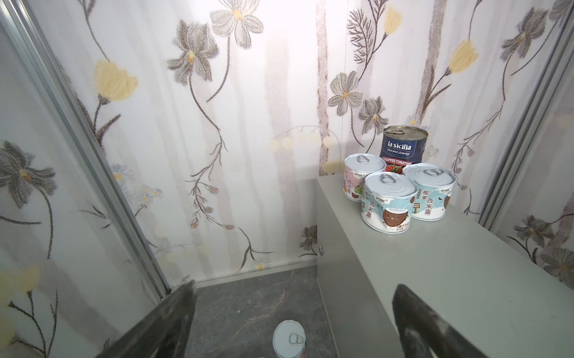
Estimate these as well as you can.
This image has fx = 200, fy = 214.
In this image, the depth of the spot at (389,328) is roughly 21 cm.
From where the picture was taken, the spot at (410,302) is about 8 cm away.
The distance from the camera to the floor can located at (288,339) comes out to 45 cm.
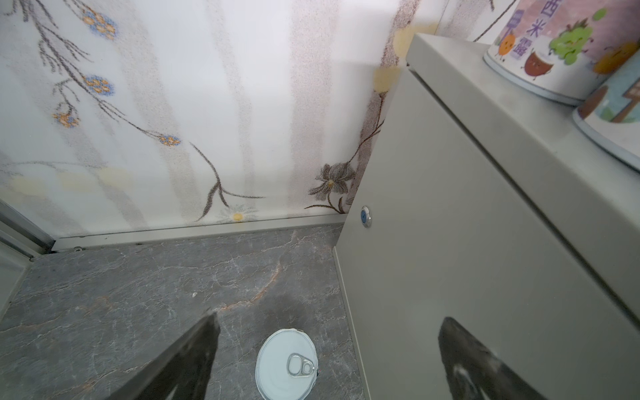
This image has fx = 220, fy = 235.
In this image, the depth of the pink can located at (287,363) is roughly 27 cm.
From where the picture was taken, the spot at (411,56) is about 18 cm away.
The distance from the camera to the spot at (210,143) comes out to 33 cm.
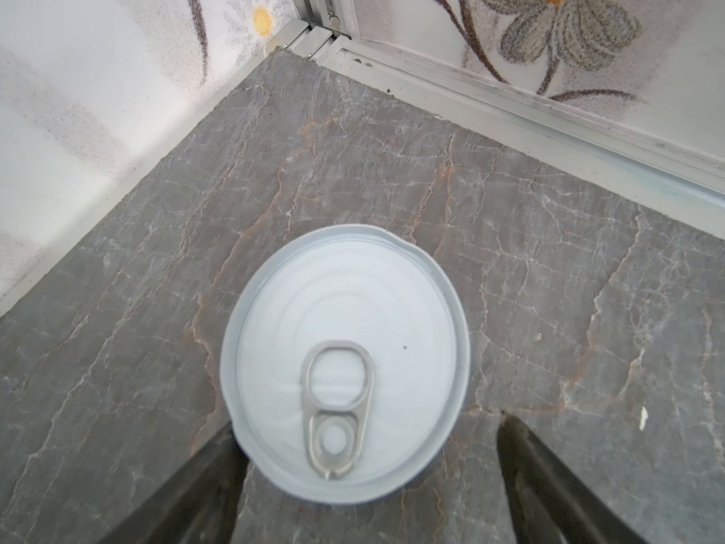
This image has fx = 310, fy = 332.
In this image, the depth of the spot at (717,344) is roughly 13 cm.
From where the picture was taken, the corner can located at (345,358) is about 9 cm away.
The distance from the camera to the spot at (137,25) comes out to 22 cm.
